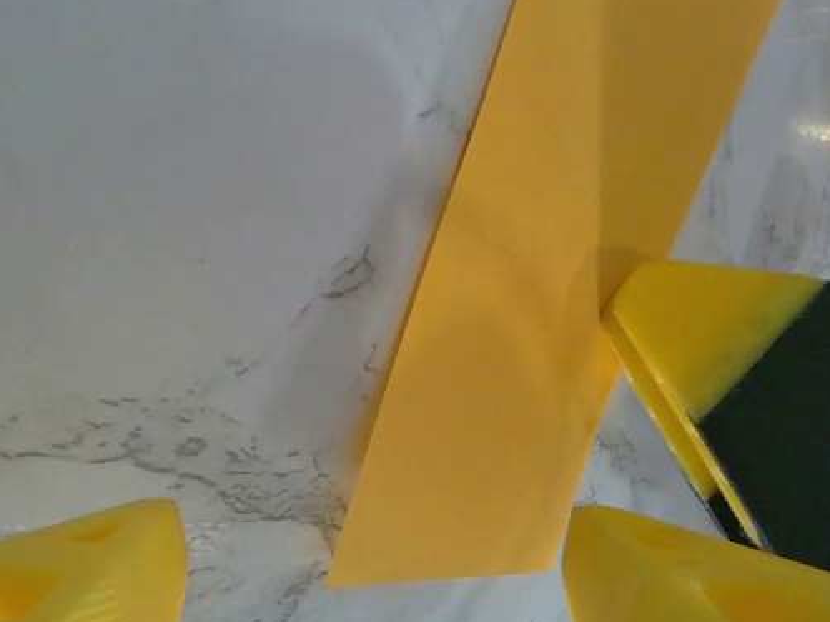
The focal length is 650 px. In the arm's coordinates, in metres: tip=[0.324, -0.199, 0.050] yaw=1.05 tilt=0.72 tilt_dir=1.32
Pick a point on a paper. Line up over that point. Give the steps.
Paper: at (631, 39)
Going straight down, the gripper lands at: (242, 435)
Error right in the image ≈ 0.113 m
Error up in the image ≈ 0.076 m
Image right, in the arm's axes = (cos(yaw), sin(yaw)) = (cos(1.05), sin(1.05)) = (0.498, 0.867)
Image up, in the arm's axes = (-sin(yaw), cos(yaw)) = (-0.867, 0.498)
Move = error right · image right + error up · image up = 0.113 · (0.498, 0.867) + 0.076 · (-0.867, 0.498) = (-0.010, 0.136) m
Goal = tip + move = (0.324, -0.199) + (-0.010, 0.136) = (0.314, -0.063) m
Length of the move = √((-0.010)² + 0.136²) = 0.136 m
Lined up already (within 0.02 m)? 0.136 ≥ 0.02, so no
